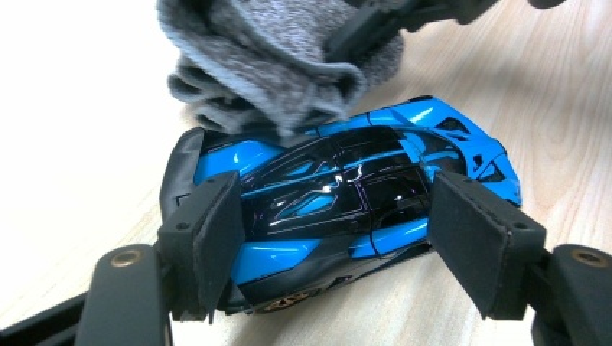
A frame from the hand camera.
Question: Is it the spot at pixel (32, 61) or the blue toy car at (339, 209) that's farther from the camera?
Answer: the spot at pixel (32, 61)

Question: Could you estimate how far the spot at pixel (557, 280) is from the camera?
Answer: 0.059 m

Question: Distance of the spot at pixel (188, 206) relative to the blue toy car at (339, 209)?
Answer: 0.044 m

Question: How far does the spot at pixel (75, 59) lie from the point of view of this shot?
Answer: 0.181 m

